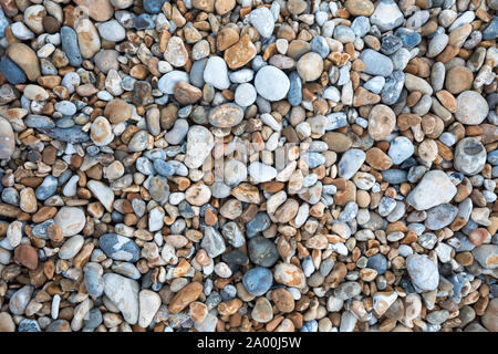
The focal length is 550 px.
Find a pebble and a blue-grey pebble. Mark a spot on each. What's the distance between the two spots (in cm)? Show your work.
Pebble: pixel (123, 295), depth ≈ 59.4 cm
Blue-grey pebble: pixel (71, 45), depth ≈ 60.0 cm
Offset in the image plane ≈ 27.7 cm
Depth offset = 60.0 - 59.4 = 0.6 cm
Distance = sqrt(offset in the image plane^2 + depth offset^2) = sqrt(27.7^2 + 0.6^2) = 27.7 cm
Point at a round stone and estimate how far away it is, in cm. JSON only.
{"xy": [469, 156], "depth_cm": 63.0}
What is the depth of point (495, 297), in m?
0.645
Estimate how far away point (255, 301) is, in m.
0.619
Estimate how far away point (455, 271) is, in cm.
64.1
